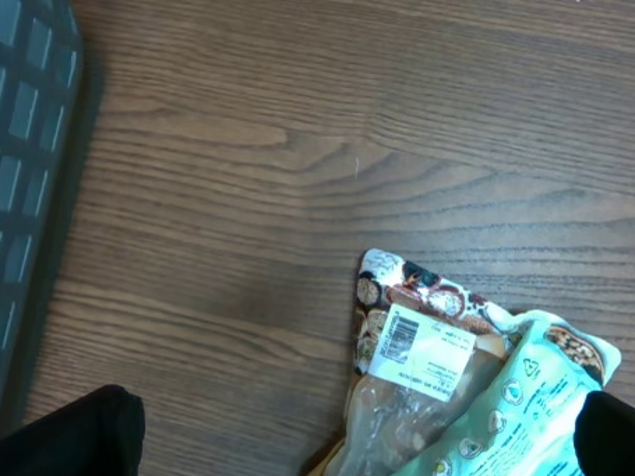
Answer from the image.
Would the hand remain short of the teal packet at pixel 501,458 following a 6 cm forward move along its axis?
yes
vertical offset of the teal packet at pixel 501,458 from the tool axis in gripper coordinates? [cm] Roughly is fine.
Shift 12 cm down.
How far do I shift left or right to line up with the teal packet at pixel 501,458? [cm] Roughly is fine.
7 cm right, more or less.
